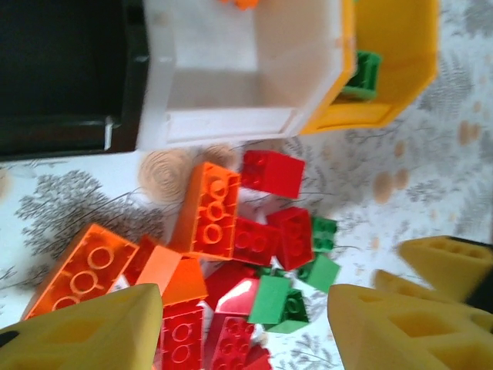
left or right from the fingertips to the black bin near column 62, row 69: Left
fingertip move to the white bin near column 231, row 123: 1.4 centimeters left, 2.3 centimeters up, 12.3 centimeters forward
Hand cam up/down from the tool axis for the black bin near column 62, row 69: Up
finger-to-yellow bin near column 400, row 46 gap: 26.8 centimeters
the black bin near column 62, row 69 forward separation from the fingertips along the gripper's pointing direction: 11.5 centimeters
